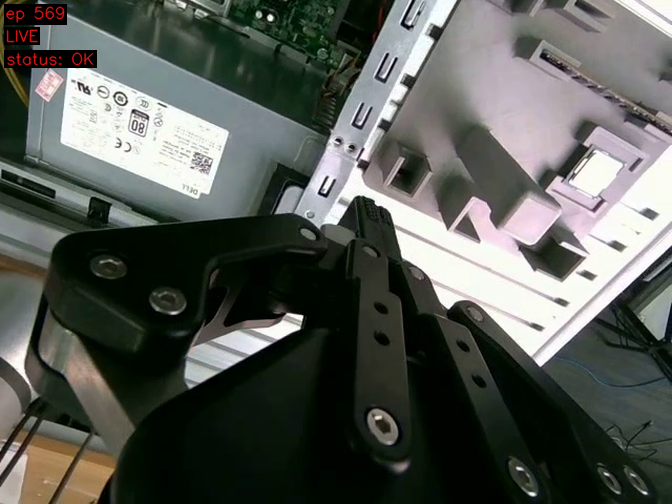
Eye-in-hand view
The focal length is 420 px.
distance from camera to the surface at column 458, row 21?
30.7 cm

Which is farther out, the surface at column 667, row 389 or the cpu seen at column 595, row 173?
the surface at column 667, row 389

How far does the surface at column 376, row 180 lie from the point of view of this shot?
37.7 cm

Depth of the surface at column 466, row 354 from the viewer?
9.1 cm

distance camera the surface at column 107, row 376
7.0 cm

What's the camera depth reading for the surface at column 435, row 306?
11.6 cm

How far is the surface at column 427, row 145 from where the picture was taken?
35.7 cm

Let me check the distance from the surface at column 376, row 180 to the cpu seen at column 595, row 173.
18.6 cm

